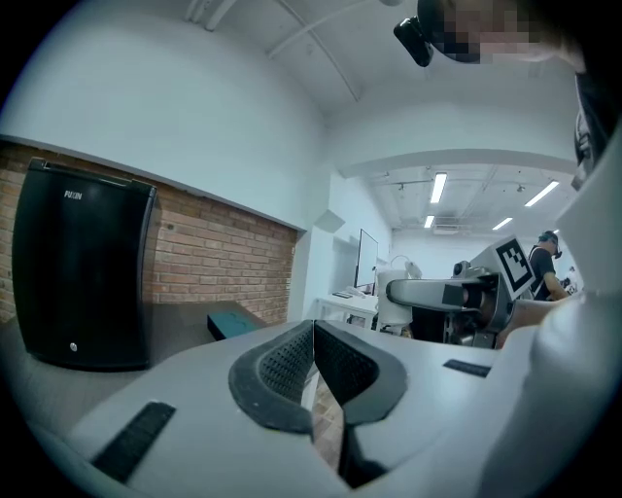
**Question:** Distance from camera: which is greater, the spot at 338,258 or the spot at 298,219? Reply in plain English.
**Answer:** Of the spot at 338,258 and the spot at 298,219, the more distant from the viewpoint is the spot at 338,258.

**Question:** Is the distance from the camera to the spot at 242,267 smaller than the distance from the camera to the spot at 345,240? Return a boolean.
**Answer:** true

**Question:** distance camera the spot at 239,226
Reply in plain English.
**Answer:** The range from the camera to the spot at 239,226 is 1.0 m.

**Question:** If I'm looking through this camera, how far away is the spot at 404,139? Reply in plain English.
**Answer:** Looking through the camera, the spot at 404,139 is about 1.1 m away.

**Question:** Where along the depth axis is the spot at 316,254, counting from the camera? Reply in plain English.
**Answer:** From the lens, the spot at 316,254 is about 1.5 m away.

**Question:** What is the true 3D distance from the spot at 338,258 to the spot at 242,267? Reply in plain English.
**Answer:** The spot at 338,258 and the spot at 242,267 are 1.4 m apart.

**Question:** How far from the spot at 345,240 is the spot at 316,254? Reply in plain English.
**Answer:** In the real scene, the spot at 316,254 and the spot at 345,240 are separated by 0.9 m, point to point.

